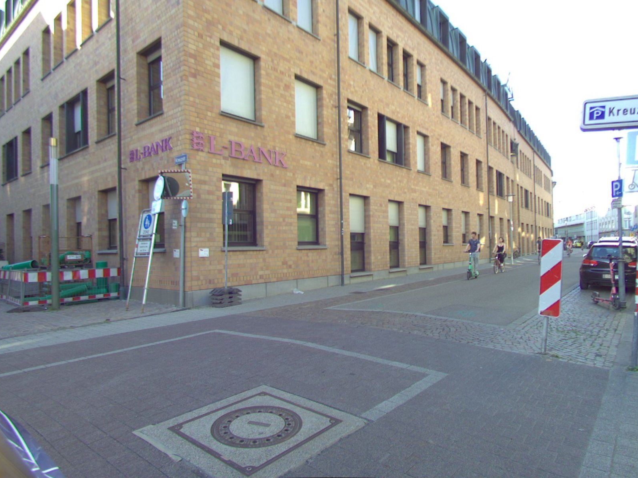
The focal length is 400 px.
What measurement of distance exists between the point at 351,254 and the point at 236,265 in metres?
5.61

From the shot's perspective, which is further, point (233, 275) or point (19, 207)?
point (19, 207)

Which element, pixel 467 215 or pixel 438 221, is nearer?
pixel 438 221

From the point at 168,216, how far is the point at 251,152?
302cm

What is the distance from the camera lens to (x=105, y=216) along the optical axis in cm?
1428

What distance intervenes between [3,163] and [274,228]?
753 inches

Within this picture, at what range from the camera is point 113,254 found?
1312cm

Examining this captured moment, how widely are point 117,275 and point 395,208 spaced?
12217mm

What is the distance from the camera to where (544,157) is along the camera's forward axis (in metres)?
57.1

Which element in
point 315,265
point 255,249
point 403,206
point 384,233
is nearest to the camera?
point 255,249

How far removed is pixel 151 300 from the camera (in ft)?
37.8

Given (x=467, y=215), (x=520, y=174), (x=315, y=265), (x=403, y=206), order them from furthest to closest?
(x=520, y=174), (x=467, y=215), (x=403, y=206), (x=315, y=265)

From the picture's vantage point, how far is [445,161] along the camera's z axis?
78.5ft

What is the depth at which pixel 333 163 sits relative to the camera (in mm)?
15062

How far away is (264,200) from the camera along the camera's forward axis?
40.7 ft

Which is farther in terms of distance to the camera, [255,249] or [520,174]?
[520,174]

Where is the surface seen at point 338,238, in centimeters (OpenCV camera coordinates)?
(74, -2, 1513)

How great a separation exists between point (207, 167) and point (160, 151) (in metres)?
1.39

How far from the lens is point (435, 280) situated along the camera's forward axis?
17.6 meters

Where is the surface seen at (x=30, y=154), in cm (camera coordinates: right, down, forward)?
(-1429, -407, 2030)

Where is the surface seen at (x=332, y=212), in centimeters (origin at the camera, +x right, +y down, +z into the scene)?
(54, -96, 1495)

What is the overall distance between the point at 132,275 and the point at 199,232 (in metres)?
3.25

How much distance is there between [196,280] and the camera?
1053 cm
